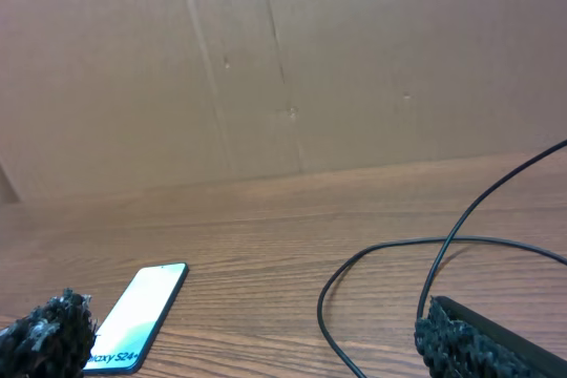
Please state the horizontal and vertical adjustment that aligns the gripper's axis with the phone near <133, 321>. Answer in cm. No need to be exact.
It's 15 centimetres to the left and 23 centimetres down in the gripper's frame.
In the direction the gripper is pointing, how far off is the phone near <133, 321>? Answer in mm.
212 millimetres in the pointing direction.
